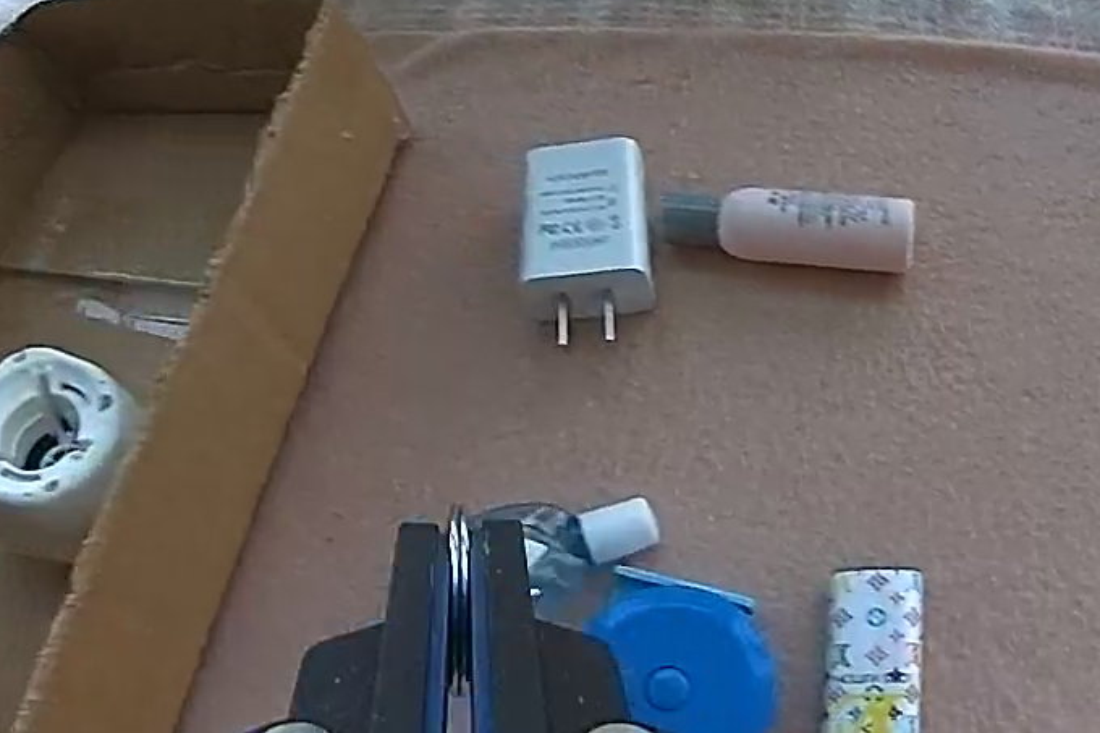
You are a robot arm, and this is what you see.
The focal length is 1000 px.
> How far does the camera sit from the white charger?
Approximately 0.273 metres.
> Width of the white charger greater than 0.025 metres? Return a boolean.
True
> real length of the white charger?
It measures roughly 0.052 metres.
